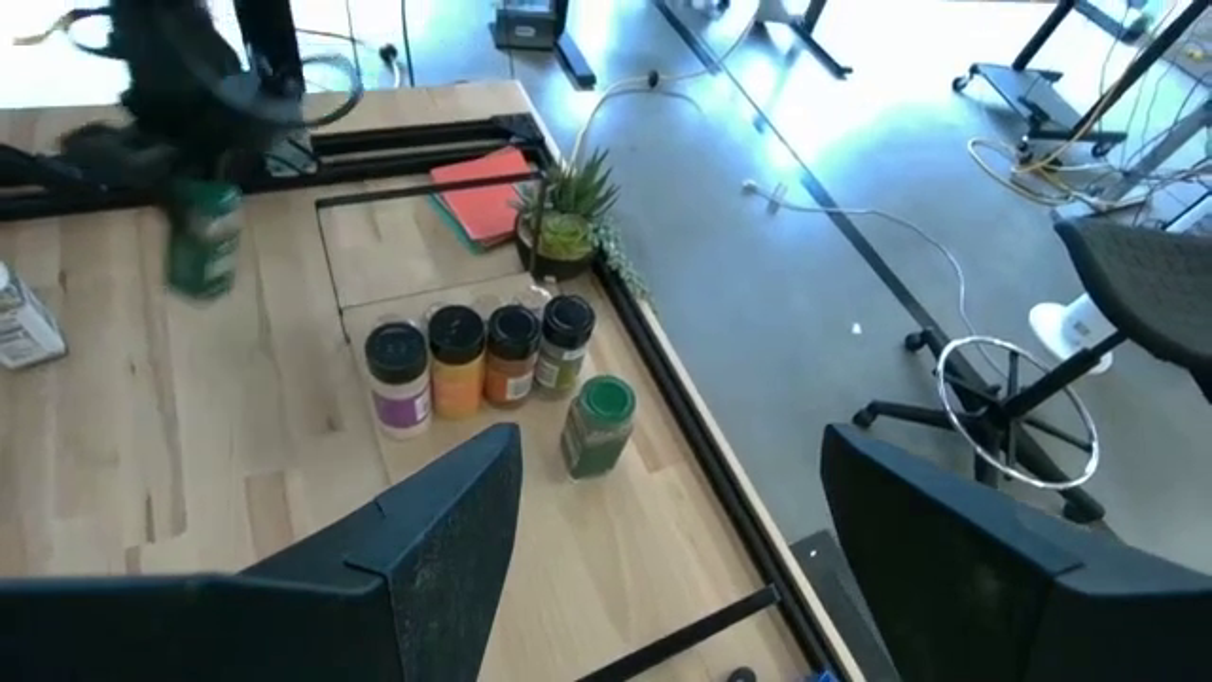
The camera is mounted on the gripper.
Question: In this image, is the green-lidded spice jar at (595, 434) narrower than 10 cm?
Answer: Yes.

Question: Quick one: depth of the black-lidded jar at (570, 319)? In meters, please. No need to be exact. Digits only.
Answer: 0.52

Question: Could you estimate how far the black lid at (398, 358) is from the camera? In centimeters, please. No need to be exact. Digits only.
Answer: 46

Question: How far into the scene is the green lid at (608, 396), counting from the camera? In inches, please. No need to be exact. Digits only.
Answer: 19

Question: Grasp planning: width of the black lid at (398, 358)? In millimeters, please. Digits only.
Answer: 43

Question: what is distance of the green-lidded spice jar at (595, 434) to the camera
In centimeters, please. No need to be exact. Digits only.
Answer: 48

